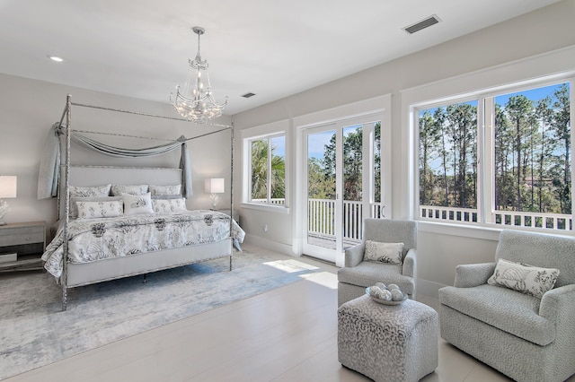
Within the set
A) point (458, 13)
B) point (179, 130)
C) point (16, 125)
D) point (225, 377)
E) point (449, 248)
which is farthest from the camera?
point (179, 130)

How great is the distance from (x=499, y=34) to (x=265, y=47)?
241 centimetres

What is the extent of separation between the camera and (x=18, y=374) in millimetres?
1981

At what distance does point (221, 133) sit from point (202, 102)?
3.32 m

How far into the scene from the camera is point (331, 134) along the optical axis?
4.71 m

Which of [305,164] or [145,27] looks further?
[305,164]

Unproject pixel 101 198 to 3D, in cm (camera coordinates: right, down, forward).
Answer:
(-287, 12, 452)

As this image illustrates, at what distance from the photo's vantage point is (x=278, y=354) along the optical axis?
7.26 ft

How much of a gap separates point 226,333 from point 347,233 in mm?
2533

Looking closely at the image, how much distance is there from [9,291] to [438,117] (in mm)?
5493

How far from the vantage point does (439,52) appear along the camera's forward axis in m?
3.30

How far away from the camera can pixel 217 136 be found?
653 cm

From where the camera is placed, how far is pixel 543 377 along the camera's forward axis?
69.3 inches

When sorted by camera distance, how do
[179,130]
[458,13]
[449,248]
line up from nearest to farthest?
[458,13] → [449,248] → [179,130]

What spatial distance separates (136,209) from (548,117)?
205 inches

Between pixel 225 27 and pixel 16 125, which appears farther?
pixel 16 125

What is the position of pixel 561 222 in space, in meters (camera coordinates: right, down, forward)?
(2.54, 0.30, 2.71)

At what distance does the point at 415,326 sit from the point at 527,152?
229 cm

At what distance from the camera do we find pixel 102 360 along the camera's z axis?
84.5 inches

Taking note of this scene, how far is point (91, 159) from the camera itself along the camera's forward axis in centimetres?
503

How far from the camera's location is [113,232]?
3.33 m

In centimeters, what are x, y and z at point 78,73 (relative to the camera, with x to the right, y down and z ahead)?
(-306, -172, 428)

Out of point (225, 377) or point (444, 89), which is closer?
point (225, 377)
